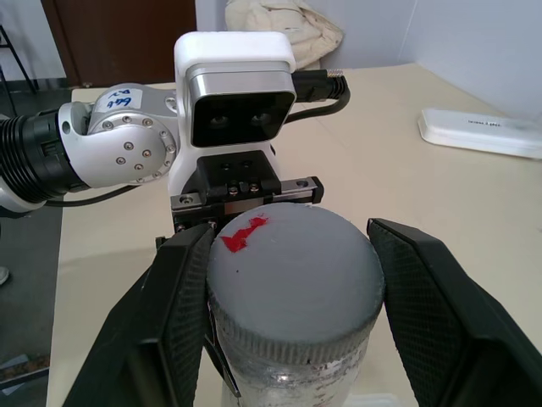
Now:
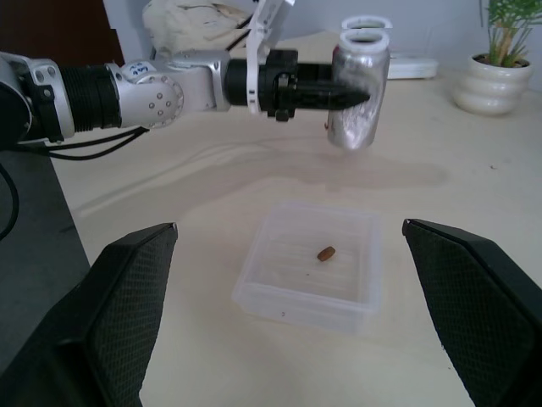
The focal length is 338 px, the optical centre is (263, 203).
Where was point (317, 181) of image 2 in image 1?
hidden
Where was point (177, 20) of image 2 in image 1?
[257, 21]
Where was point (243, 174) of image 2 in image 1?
hidden
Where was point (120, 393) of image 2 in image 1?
on the gripper
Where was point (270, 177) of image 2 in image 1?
hidden
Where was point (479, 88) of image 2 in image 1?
out of view
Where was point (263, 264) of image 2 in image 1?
out of view
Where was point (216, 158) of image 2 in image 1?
hidden
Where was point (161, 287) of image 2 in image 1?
on the gripper
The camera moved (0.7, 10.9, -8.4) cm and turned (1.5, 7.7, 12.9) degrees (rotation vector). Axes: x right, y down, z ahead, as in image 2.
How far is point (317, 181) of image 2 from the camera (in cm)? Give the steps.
In image 1: hidden, so can't triangulate
Estimated depth ≈ 40.7 cm
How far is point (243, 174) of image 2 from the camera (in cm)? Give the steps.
In image 1: hidden, so can't triangulate
Estimated depth ≈ 42.3 cm
